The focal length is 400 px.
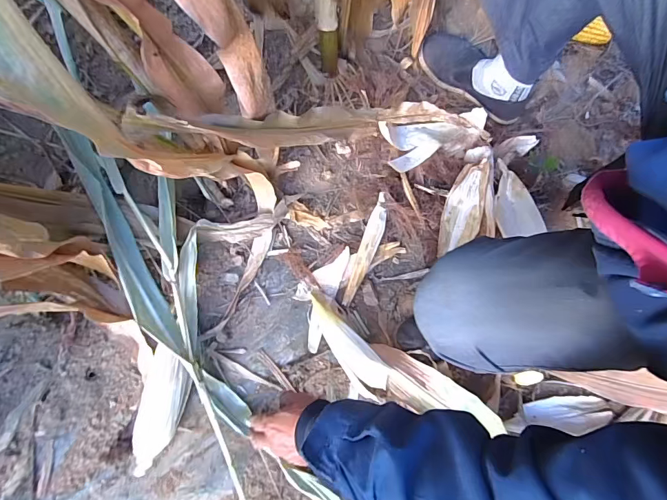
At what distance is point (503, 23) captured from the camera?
66.5cm

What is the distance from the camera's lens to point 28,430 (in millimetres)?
758

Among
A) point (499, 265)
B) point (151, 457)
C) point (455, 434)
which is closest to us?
point (499, 265)

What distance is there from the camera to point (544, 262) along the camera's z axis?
12.91 inches

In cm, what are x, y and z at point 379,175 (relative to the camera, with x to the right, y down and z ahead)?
(9.5, -15.2, 80.0)

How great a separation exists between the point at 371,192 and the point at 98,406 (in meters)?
0.659

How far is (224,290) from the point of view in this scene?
80.0 cm

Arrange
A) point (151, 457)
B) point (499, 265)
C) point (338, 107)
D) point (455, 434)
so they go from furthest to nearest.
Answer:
point (151, 457) → point (338, 107) → point (455, 434) → point (499, 265)

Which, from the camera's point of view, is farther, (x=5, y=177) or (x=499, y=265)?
(x=5, y=177)

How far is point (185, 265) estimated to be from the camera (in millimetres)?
727

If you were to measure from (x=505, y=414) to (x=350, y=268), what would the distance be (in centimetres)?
41.2

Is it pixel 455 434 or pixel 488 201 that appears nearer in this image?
pixel 455 434

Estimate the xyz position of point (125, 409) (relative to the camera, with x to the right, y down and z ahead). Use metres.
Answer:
(-0.388, 0.300, 0.784)

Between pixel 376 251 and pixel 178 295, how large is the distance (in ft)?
1.213

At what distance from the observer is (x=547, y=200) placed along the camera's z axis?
30.02 inches

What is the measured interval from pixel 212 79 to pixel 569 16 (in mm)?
492

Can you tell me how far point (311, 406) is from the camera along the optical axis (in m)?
0.521

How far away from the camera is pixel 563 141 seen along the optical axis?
79.9cm

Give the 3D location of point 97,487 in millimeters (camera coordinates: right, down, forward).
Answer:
(-429, 436, 768)

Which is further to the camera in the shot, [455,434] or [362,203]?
[362,203]

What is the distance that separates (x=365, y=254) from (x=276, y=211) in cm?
18.7

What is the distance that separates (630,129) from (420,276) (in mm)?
560

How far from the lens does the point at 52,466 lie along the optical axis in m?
0.768
